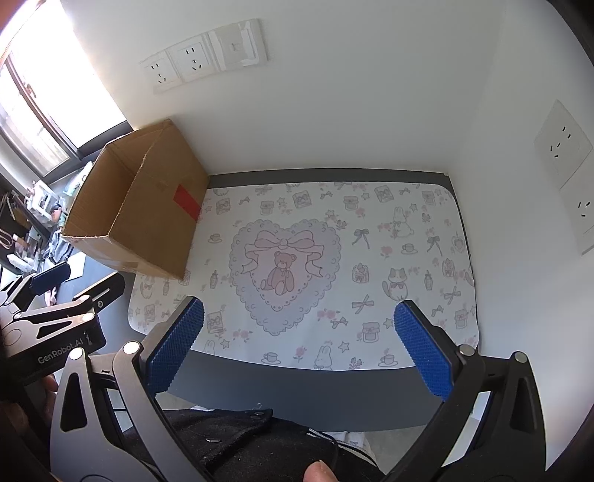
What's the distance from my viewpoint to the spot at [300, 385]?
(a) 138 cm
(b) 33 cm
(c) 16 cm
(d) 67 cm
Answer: (b)
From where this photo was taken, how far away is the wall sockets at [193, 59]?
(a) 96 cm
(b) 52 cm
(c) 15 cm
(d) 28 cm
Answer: (d)
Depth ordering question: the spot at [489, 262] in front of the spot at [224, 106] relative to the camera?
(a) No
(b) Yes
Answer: (b)
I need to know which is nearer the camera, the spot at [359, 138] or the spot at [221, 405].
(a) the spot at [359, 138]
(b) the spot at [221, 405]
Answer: (b)
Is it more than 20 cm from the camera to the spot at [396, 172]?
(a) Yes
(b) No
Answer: (a)
